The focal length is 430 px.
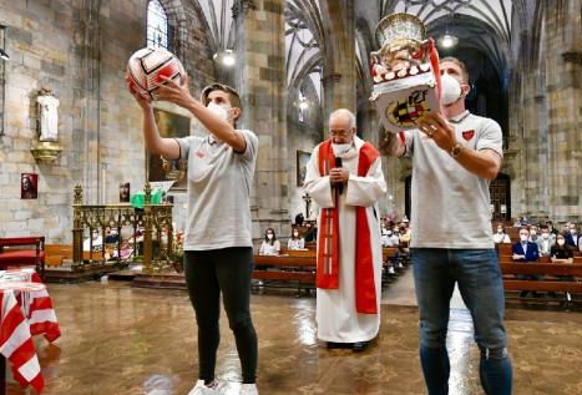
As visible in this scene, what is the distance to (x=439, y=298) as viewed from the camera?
6.23ft

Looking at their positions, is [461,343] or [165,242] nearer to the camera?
[461,343]

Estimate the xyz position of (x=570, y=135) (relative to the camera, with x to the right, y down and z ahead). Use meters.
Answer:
(9.81, -2.18, 14.86)

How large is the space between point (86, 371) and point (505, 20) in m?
29.9

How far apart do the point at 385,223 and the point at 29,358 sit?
13.2 meters

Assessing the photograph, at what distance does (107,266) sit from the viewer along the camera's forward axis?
26.3ft

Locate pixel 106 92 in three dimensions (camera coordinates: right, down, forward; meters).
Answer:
(-6.42, -3.63, 15.64)

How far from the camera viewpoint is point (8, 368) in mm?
3264

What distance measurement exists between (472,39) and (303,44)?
44.7ft

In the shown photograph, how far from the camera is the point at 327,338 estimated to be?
3552mm

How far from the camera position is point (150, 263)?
7011 millimetres

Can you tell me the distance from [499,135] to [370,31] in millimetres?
21996

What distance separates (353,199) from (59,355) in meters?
2.67

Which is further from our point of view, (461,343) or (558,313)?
(558,313)

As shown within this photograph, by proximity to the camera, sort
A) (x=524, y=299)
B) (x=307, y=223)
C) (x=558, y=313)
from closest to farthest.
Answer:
(x=558, y=313) → (x=524, y=299) → (x=307, y=223)

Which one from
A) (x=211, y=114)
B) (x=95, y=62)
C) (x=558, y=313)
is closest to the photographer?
(x=211, y=114)

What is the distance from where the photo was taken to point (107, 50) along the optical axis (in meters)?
15.9

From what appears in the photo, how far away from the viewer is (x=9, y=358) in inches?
104

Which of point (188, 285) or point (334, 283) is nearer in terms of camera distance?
point (188, 285)

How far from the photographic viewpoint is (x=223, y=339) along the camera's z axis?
3.82m

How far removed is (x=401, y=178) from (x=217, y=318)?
90.1 feet

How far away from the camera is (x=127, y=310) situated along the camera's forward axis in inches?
198

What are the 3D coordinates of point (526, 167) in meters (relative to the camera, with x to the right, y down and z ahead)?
(11.47, -1.44, 20.59)
